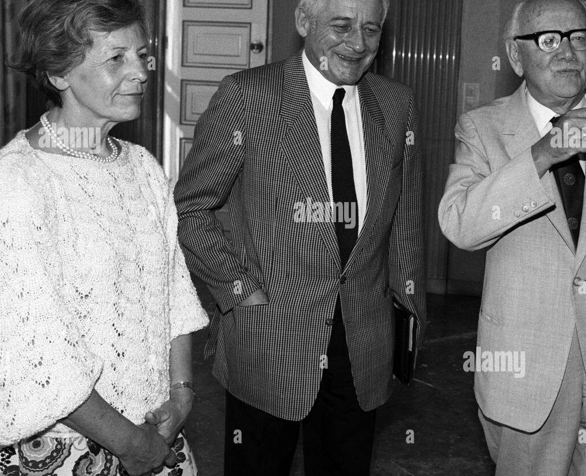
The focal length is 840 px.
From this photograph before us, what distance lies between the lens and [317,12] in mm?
2161

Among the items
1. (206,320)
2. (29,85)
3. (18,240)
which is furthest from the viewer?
(29,85)

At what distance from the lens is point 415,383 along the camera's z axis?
485 centimetres

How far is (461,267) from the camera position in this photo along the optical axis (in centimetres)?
723

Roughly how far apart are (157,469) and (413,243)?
107 centimetres

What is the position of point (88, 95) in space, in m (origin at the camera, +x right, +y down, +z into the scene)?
(-0.39, -0.27, 1.62)

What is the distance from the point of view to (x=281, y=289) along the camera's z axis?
84.8 inches

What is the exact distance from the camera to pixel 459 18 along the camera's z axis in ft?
22.6

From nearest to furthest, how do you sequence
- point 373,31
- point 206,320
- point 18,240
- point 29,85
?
point 18,240 → point 206,320 → point 373,31 → point 29,85

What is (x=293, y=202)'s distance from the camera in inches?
83.9

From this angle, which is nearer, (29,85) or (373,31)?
(373,31)

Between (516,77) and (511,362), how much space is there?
490 cm

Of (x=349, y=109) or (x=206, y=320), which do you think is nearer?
(x=206, y=320)

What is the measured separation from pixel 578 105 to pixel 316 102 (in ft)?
2.22

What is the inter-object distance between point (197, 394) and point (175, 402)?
2821 millimetres

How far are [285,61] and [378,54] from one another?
15.9ft

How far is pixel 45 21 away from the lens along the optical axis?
1.59 meters

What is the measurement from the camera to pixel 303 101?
2201mm

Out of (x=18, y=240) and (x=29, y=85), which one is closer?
(x=18, y=240)

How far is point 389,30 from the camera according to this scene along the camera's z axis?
6.99 meters

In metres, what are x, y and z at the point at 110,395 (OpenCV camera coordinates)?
(-0.34, 0.29, 1.57)

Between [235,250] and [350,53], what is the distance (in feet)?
1.95

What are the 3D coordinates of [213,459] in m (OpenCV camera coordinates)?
(-0.35, 0.97, 3.68)
